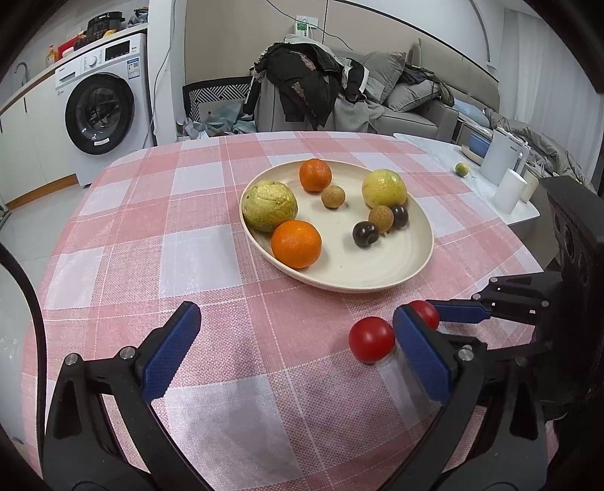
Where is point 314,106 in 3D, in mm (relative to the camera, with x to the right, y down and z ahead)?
(90, -635, 1000)

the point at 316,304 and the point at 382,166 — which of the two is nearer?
the point at 316,304

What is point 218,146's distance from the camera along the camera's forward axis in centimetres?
40.1

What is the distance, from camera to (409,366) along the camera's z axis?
0.148 m

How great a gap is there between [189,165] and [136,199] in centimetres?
11.0

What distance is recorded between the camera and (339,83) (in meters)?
1.117

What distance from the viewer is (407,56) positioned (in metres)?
1.625

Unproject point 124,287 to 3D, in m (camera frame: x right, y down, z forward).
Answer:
(-0.164, 0.047, 0.175)

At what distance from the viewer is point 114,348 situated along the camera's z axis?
5.15 inches

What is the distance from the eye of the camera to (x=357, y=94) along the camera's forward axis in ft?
3.627

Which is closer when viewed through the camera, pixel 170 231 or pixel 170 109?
pixel 170 231

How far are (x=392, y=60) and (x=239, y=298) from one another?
5.861ft

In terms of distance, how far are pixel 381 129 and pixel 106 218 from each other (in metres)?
1.459

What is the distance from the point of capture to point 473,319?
117 millimetres

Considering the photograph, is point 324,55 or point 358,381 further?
point 324,55

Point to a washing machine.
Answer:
(101,110)

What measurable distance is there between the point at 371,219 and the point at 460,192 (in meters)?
0.290

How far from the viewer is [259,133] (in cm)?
45.4

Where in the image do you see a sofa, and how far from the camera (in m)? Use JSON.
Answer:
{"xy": [404, 123], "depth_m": 1.283}

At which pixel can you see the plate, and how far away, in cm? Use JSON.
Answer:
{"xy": [339, 272], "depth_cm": 21.0}
